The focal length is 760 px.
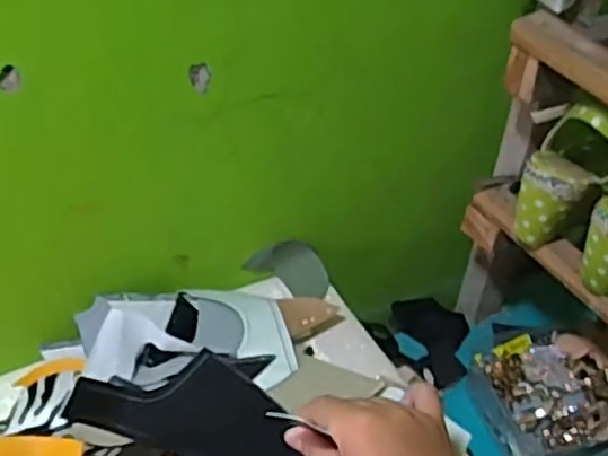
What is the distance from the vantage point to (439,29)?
2.552ft

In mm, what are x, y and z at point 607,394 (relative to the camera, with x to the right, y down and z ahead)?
(342, 188, 838)

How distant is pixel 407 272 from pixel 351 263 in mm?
88

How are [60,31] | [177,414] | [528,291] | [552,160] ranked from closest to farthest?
[177,414], [60,31], [552,160], [528,291]

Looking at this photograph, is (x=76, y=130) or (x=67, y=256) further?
(x=67, y=256)

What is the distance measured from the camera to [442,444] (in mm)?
440

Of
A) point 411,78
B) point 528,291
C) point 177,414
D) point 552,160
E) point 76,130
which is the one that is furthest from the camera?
point 528,291

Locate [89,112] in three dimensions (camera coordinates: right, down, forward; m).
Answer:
(-0.179, -0.096, 0.639)

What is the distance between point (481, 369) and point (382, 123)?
30.8 centimetres

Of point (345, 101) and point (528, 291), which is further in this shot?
point (528, 291)

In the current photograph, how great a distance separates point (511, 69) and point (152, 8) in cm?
34.5

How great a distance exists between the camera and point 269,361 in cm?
70.6

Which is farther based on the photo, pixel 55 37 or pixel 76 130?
pixel 76 130

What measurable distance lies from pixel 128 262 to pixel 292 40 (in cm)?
27.1

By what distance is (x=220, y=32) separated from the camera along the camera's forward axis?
63.2 centimetres

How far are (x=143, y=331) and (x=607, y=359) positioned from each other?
525 millimetres

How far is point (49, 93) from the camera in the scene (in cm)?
61.9

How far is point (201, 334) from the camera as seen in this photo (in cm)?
72.5

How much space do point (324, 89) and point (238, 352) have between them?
0.873ft

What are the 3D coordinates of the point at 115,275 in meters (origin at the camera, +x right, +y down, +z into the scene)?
(-0.188, 0.048, 0.758)

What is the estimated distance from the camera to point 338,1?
686mm

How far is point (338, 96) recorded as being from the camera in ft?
2.477

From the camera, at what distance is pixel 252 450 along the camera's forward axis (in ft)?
1.534
